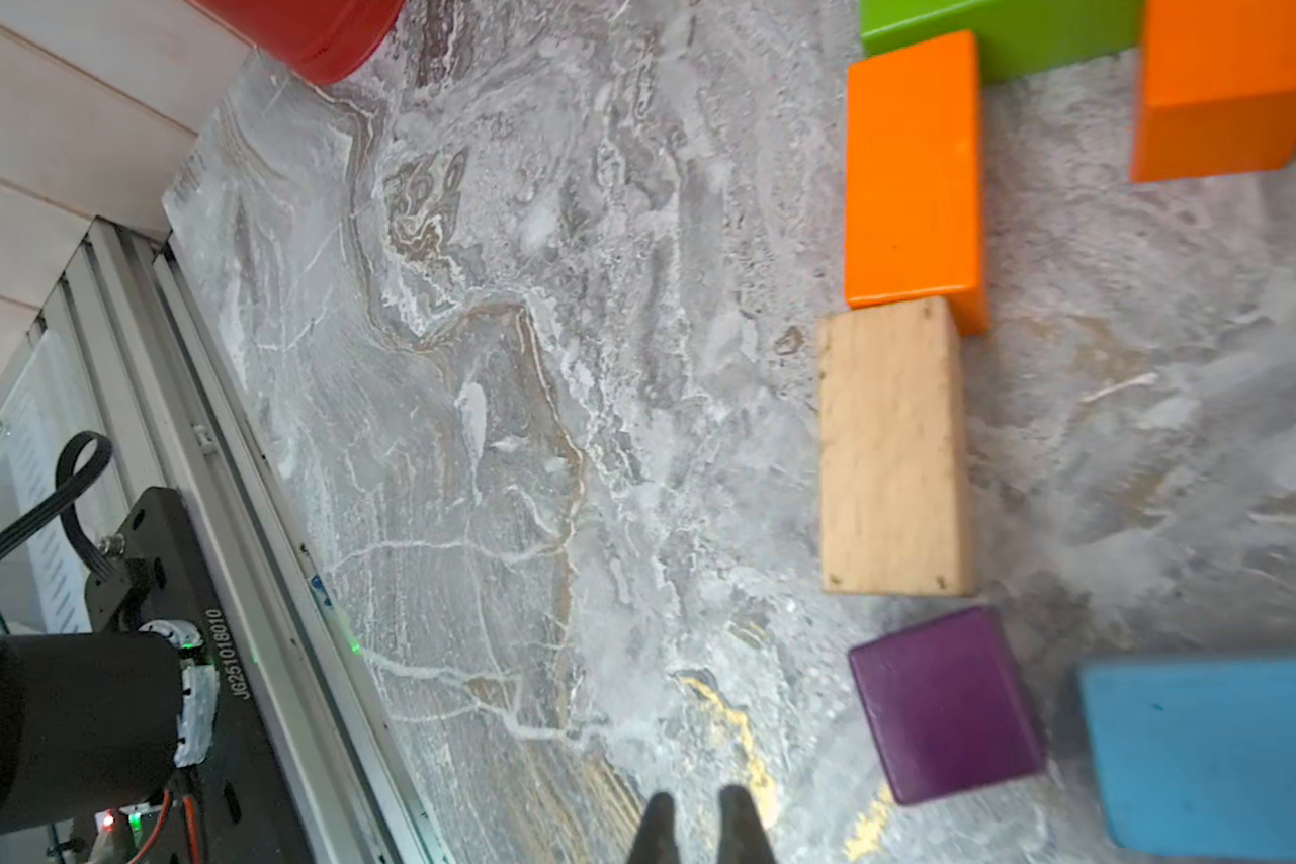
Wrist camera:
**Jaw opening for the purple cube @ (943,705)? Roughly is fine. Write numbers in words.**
one inch

